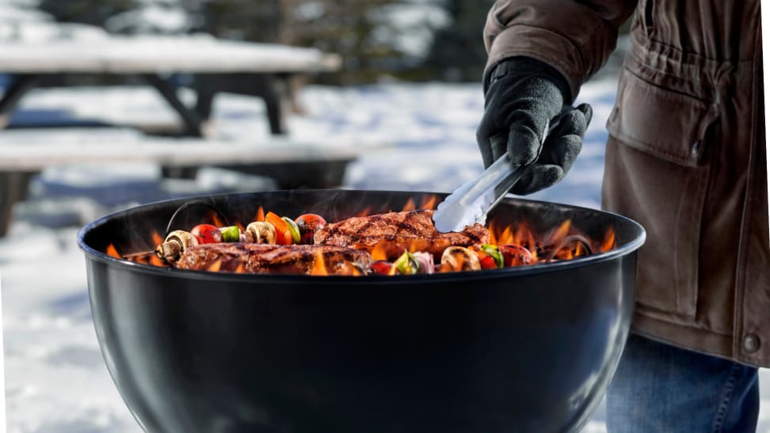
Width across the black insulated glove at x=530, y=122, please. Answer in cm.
12.9 cm
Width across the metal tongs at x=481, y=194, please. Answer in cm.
3.8 cm
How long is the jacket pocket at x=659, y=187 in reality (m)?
0.271 m
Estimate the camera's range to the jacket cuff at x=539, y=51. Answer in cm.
140.0 cm
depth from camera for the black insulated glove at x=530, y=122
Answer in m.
1.298 m
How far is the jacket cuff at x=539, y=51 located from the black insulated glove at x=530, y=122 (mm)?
136 mm
